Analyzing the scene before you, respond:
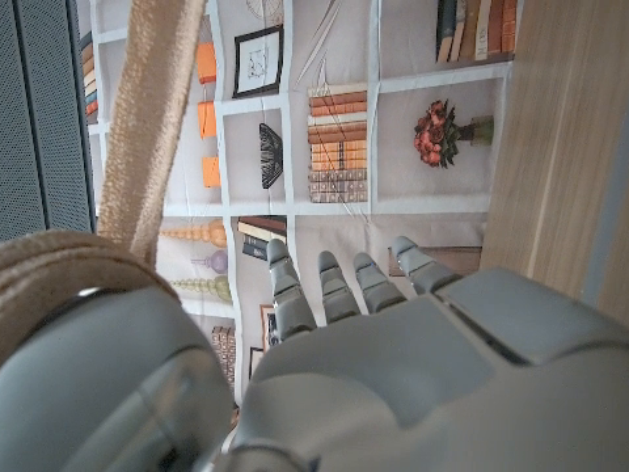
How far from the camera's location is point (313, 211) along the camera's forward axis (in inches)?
22.19

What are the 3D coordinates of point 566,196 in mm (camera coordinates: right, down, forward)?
(235, -34, 289)

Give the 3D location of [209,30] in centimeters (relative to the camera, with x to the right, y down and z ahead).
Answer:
(-20.4, -36.1, 55.8)

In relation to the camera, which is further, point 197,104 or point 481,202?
point 197,104

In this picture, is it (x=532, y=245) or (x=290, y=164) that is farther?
(x=290, y=164)

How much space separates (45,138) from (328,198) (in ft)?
4.274

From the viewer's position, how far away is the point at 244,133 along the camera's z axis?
0.574 metres

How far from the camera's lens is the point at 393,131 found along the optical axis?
0.512 metres

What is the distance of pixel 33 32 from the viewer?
42.15 inches

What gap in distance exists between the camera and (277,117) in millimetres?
552

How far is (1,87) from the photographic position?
0.999 metres

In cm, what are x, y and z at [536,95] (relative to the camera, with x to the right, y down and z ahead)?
(26.7, -15.6, 37.3)

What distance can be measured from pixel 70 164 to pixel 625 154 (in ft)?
5.455

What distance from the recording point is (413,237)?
1.744 feet

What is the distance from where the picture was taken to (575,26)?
0.305 m

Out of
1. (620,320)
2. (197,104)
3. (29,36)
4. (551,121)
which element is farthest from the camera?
(29,36)

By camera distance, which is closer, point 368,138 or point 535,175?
point 535,175

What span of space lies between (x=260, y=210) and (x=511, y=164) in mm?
420

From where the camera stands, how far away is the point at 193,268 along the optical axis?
2.106ft

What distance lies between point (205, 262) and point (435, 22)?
582mm

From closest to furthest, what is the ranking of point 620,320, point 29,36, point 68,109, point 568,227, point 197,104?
point 620,320
point 568,227
point 197,104
point 29,36
point 68,109

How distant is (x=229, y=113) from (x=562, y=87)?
1.640 feet

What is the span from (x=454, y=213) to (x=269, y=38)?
439mm
